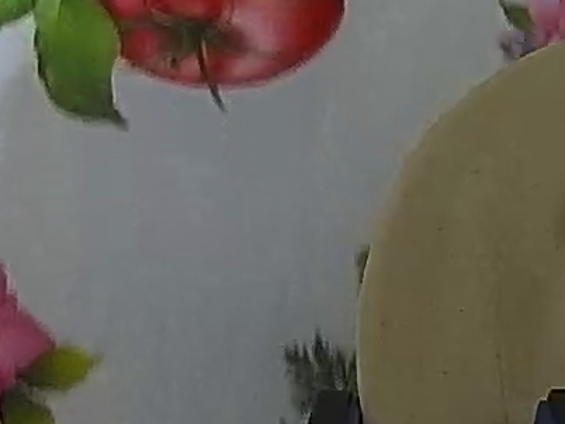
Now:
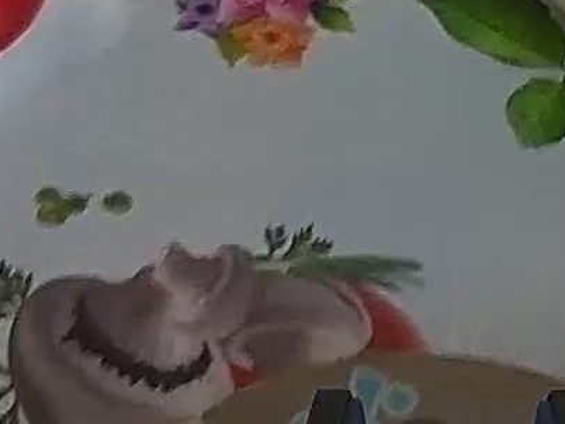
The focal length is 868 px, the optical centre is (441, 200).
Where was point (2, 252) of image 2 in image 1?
[316, 324]
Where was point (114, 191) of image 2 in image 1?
hidden
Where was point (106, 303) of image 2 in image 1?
hidden
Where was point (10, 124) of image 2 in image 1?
[315, 162]
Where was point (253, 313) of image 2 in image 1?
out of view
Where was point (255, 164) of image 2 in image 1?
out of view
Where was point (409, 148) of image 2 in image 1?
out of view
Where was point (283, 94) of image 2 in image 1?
out of view
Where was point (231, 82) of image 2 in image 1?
out of view
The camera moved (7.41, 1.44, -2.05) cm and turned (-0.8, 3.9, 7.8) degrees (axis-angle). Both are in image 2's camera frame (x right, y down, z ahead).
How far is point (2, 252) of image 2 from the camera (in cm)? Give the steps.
Same point in image 1: (316, 324)
Lens distortion: too large to triangulate
Depth ≈ 19.4 cm
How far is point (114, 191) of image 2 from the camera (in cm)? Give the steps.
Same point in image 1: hidden, so can't triangulate
Depth ≈ 21.0 cm
